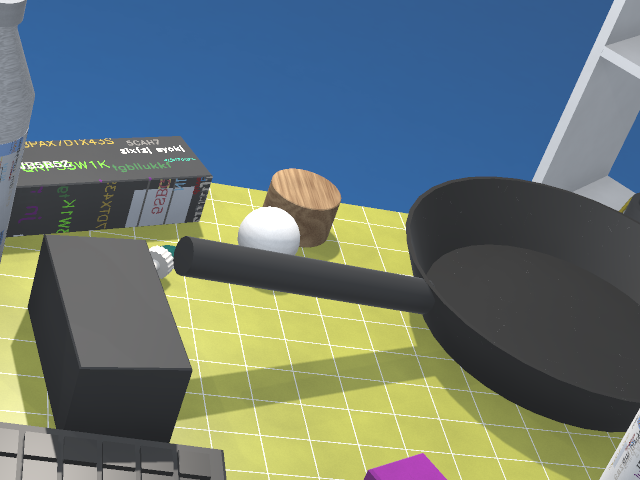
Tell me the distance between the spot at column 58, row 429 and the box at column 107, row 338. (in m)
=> 0.051
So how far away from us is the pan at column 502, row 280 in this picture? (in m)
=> 0.916
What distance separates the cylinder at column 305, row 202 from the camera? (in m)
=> 0.868
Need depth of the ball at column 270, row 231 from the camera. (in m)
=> 0.822
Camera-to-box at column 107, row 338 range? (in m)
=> 0.661
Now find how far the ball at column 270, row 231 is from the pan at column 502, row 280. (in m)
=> 0.186
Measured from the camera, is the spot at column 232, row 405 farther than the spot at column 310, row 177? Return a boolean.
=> false
